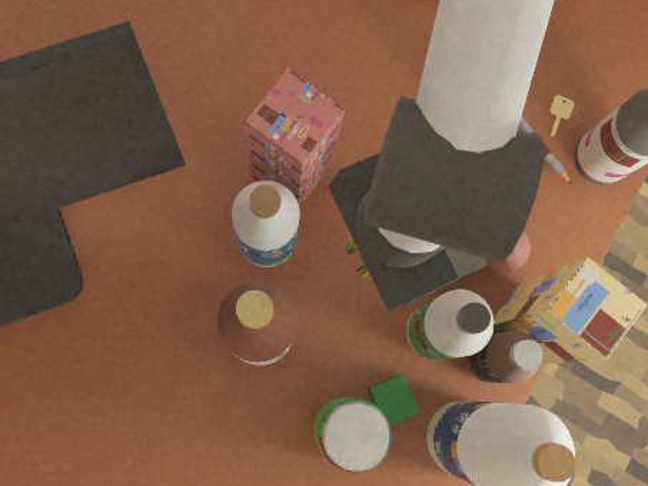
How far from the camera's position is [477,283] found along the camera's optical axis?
3.160ft

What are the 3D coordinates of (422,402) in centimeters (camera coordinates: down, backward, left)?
(18.7, -93.4, -11.6)

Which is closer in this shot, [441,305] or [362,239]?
[362,239]

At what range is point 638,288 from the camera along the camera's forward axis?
183.0 centimetres

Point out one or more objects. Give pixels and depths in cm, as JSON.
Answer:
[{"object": "key", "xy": [560, 110], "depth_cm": 100.6}, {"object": "bottle", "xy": [256, 318], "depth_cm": 64.0}]

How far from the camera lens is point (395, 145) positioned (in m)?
0.459

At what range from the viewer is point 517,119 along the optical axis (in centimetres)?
46.8

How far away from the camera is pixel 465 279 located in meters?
0.963

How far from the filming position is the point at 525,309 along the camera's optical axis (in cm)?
82.8

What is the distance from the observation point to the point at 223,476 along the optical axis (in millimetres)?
905

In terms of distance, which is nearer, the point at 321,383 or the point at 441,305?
the point at 441,305

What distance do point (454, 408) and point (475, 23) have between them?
0.532 metres

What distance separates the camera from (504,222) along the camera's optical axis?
0.462 m

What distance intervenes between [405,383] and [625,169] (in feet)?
1.151

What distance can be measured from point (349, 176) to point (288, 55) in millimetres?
435

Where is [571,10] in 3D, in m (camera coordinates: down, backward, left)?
(-0.294, -1.034, -0.314)

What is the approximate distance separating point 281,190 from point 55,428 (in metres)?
0.383
